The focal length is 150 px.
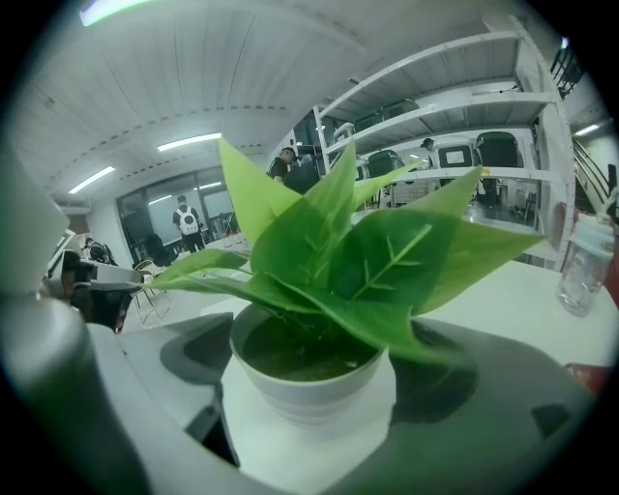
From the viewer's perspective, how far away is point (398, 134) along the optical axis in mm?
1029

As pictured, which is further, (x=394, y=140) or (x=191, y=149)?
(x=191, y=149)

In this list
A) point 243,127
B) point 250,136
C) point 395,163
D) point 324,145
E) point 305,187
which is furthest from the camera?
point 250,136

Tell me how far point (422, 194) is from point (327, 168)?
163.3 centimetres

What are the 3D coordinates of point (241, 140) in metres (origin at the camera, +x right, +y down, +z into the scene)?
(-1.716, -2.665, 3.064)

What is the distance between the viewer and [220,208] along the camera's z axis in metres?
3.864

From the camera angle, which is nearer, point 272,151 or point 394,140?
point 394,140

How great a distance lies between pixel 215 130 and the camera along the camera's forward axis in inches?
86.48

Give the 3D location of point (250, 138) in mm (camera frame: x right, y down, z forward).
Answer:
(-1477, -2729, 3116)

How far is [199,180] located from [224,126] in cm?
201.5

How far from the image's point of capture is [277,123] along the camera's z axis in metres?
2.605

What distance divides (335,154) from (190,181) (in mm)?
4197

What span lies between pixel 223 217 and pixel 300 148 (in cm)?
368.2

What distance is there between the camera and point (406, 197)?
213.3 cm

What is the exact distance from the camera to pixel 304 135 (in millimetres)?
4924

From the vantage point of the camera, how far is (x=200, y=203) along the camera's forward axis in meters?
3.600

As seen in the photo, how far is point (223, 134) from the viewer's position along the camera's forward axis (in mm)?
2502
